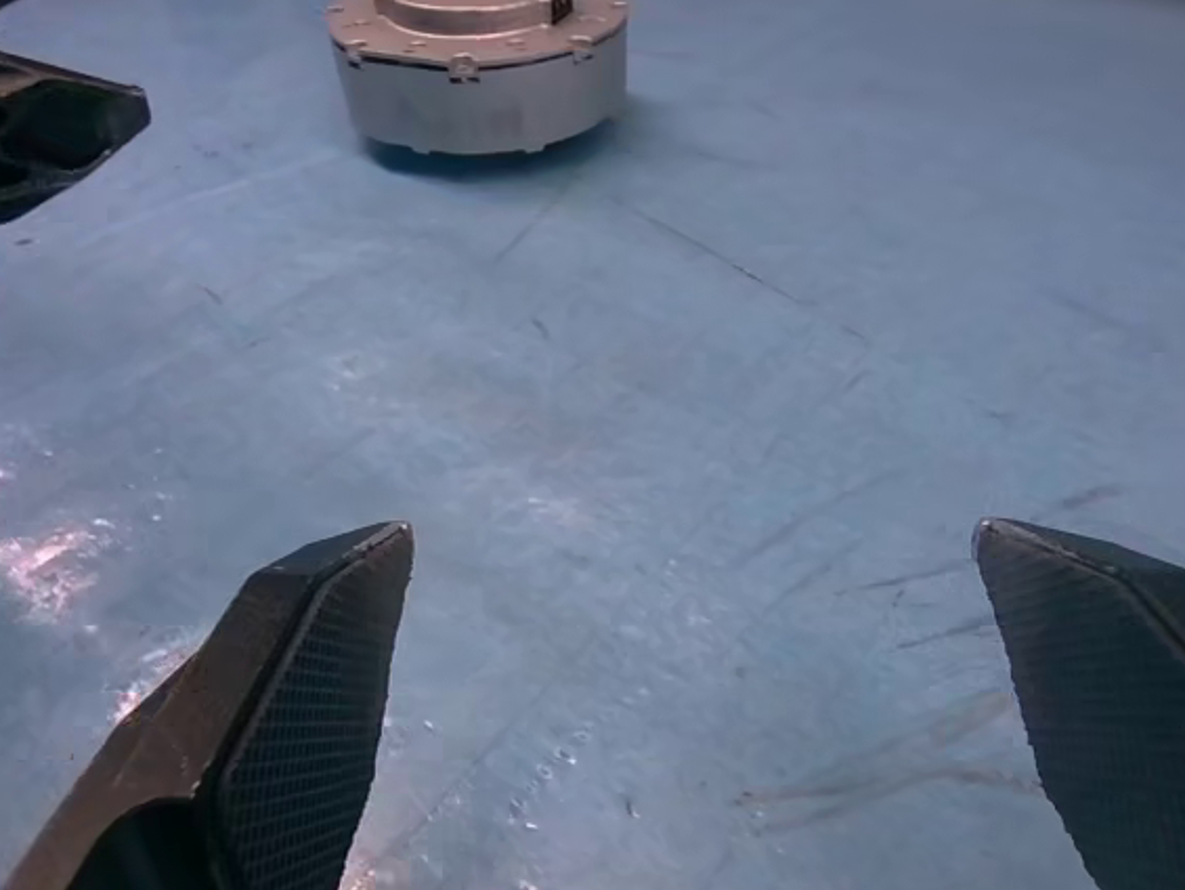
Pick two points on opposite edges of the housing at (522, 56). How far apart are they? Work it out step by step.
True size ≈ 9.2 cm
Opposite edges: (334, 56), (626, 56)
Size in pixels = 626 − 334 = 292 px
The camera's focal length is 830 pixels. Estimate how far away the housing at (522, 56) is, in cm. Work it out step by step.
Distance = focal length × true size ÷ size in pixels = 830 × 9.2 ÷ 292 = 26.2 cm
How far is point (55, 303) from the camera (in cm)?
21.8
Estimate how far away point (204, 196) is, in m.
0.255
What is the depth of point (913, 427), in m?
0.177
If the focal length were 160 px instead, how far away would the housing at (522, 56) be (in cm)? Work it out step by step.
Distance = focal length × true size ÷ size in pixels = 160 × 9.2 ÷ 292 = 5.0 cm
